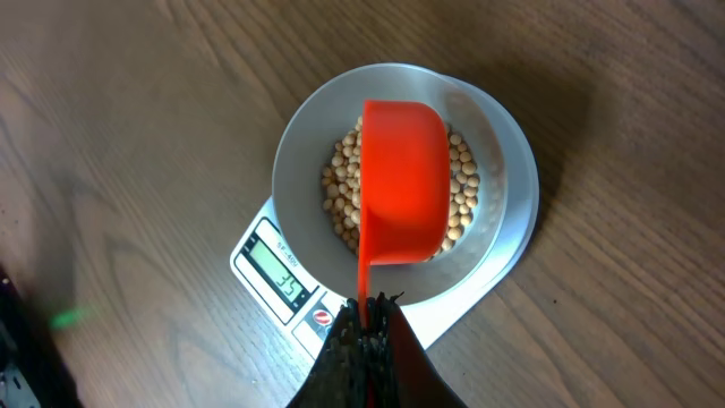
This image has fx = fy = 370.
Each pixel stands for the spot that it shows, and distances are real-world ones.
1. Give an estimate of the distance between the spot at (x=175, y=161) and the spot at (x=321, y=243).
They're about 20.1 centimeters apart.
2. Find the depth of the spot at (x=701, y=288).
Somewhere near 20.2 centimeters.
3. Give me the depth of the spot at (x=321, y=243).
I'd estimate 21.1 centimeters.
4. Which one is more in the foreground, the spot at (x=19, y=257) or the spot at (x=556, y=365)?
The spot at (x=556, y=365) is nearer.
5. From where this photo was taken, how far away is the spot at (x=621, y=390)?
Looks like 21.6 centimeters.
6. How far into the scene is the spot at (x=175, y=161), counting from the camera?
Maybe 33.5 centimeters.
